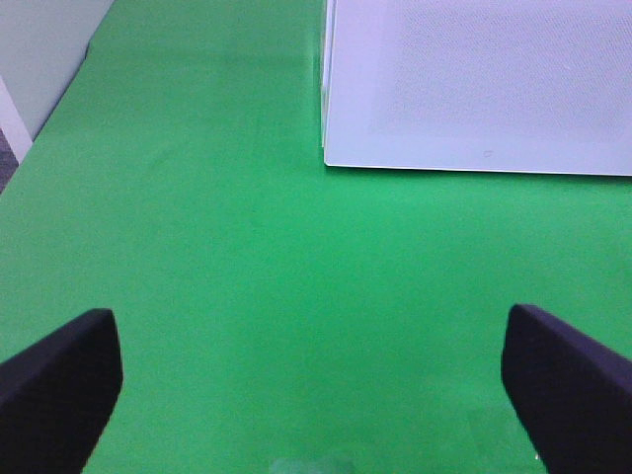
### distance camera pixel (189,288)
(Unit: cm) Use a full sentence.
The depth of pixel (189,288) is 41.7 cm.

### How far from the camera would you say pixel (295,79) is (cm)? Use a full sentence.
The z-distance from the camera to pixel (295,79) is 64.2 cm.

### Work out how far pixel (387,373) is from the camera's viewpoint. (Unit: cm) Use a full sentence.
The distance between the lens and pixel (387,373) is 36.8 cm.

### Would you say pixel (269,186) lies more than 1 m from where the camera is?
No

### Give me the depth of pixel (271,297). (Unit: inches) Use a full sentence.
The range from the camera to pixel (271,297) is 16.2 in.

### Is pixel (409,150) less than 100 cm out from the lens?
Yes

